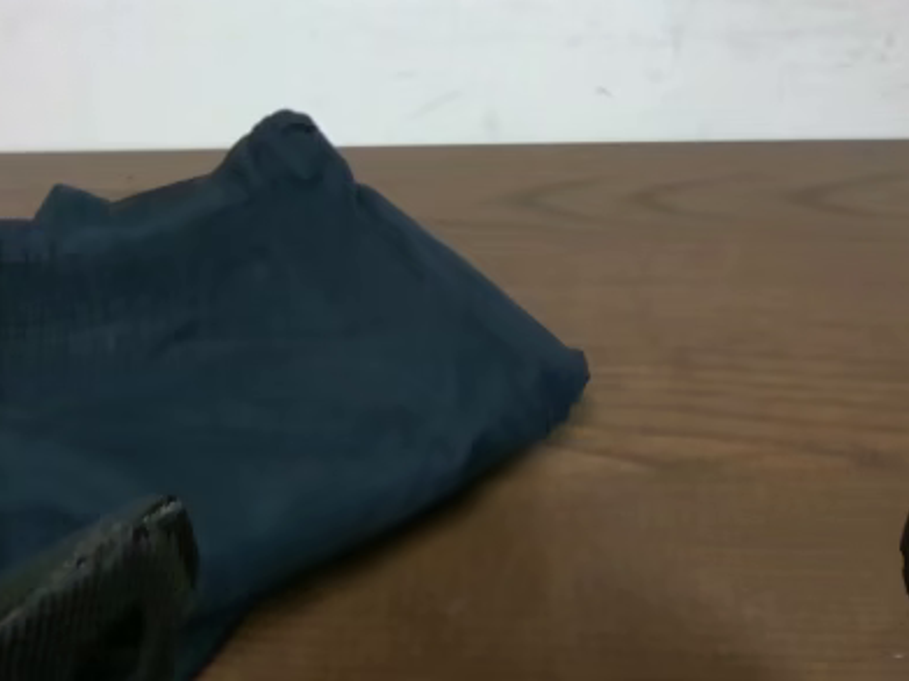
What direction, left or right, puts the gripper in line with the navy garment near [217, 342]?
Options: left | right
left
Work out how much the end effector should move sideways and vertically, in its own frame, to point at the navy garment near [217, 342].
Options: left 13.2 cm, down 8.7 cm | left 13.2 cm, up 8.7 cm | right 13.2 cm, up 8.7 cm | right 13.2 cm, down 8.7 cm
left 13.2 cm, down 8.7 cm
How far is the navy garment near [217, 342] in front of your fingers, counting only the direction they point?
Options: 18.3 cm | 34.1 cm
18.3 cm
